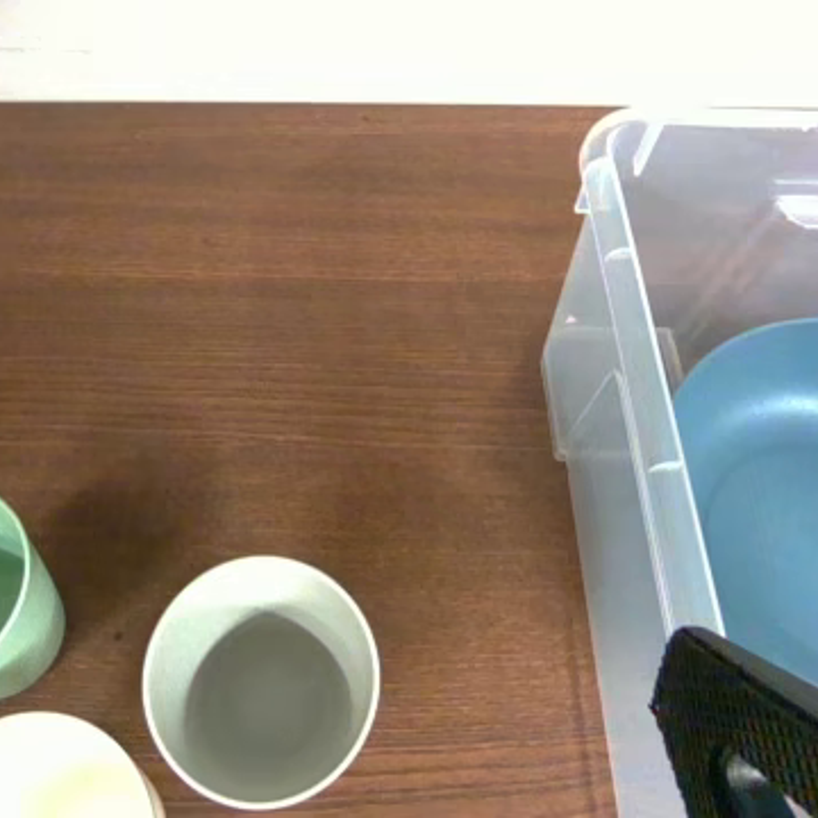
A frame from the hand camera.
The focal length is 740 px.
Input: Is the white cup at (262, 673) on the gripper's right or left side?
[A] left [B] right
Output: [A] left
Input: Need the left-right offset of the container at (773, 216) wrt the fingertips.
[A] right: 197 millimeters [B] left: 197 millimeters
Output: [A] right: 197 millimeters
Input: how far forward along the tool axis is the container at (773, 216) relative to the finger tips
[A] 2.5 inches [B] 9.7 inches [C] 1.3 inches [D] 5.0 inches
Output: [B] 9.7 inches
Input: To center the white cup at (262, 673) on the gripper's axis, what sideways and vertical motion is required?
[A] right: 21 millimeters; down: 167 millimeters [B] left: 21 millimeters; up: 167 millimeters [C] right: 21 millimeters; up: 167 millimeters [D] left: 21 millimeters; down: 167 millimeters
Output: [D] left: 21 millimeters; down: 167 millimeters
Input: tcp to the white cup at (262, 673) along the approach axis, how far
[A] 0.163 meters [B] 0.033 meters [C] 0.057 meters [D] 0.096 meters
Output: [A] 0.163 meters
